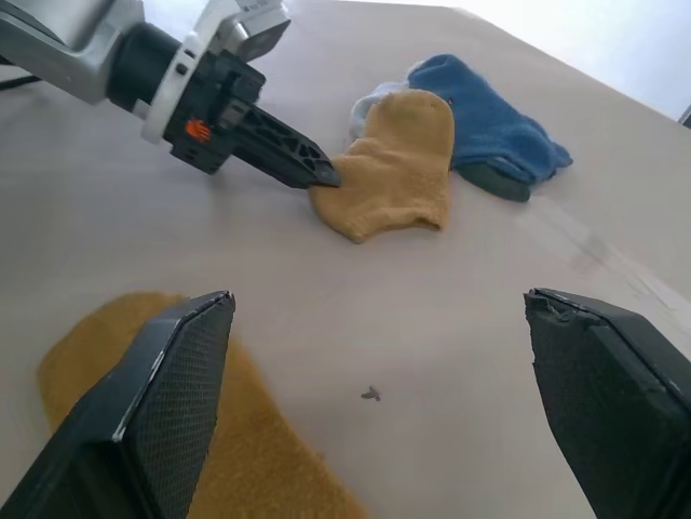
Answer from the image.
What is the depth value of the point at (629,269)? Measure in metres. Depth: 0.298 m.
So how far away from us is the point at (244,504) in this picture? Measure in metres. Roughly 0.141 m from the viewpoint.
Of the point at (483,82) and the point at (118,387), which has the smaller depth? The closer one is the point at (118,387).
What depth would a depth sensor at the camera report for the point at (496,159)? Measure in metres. Maybe 0.334 m.
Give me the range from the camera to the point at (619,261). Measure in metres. Depth: 0.303 m.
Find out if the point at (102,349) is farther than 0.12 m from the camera Yes
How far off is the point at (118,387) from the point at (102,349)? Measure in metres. They're about 0.126 m apart.
